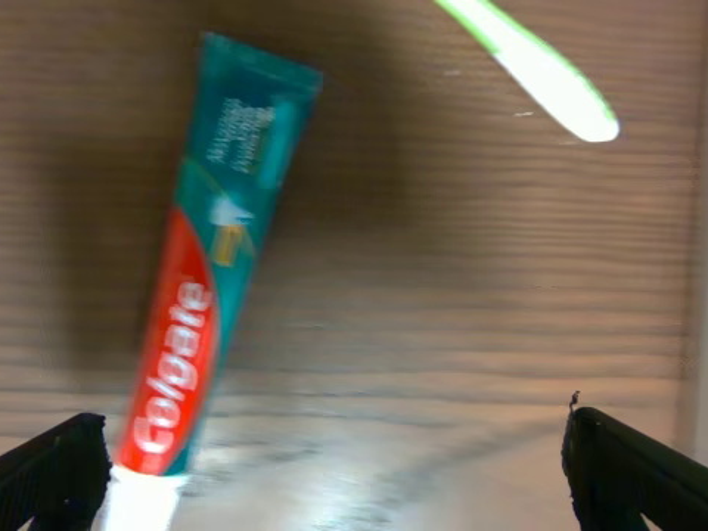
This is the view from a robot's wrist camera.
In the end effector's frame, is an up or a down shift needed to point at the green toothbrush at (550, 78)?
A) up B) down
A

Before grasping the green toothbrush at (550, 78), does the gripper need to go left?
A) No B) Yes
A

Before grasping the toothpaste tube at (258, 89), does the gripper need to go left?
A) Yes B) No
A

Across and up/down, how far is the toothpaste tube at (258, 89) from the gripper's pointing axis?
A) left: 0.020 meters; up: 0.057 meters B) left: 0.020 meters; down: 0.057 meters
A

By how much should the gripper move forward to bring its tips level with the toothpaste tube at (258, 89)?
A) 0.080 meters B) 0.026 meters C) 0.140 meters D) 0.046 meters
A

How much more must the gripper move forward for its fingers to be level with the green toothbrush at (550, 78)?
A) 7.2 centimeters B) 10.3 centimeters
B

